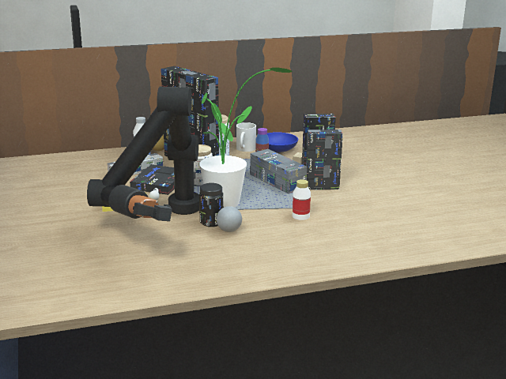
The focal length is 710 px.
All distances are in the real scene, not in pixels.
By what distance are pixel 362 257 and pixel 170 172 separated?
69.9 cm

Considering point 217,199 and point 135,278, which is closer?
point 135,278

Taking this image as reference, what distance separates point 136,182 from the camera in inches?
81.52

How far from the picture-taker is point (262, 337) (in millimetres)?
2463

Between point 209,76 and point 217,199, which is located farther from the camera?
point 209,76

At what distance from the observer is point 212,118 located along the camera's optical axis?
2.162 meters

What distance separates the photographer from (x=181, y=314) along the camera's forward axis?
101.93 inches

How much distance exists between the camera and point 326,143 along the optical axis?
204.1 cm

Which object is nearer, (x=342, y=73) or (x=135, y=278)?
(x=135, y=278)

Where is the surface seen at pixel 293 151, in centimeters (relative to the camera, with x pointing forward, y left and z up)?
(240.2, -13.8, 13.0)

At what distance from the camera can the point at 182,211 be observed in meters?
1.916

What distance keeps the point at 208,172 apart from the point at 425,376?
1.005 metres

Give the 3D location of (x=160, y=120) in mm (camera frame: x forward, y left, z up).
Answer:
(1713, 225, 167)

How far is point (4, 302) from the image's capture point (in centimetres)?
151.7

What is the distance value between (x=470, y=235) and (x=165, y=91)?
0.858 metres

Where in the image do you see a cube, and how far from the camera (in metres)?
(163, 213), 1.588 metres

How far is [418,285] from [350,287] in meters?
0.272

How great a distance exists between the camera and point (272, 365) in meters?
2.322
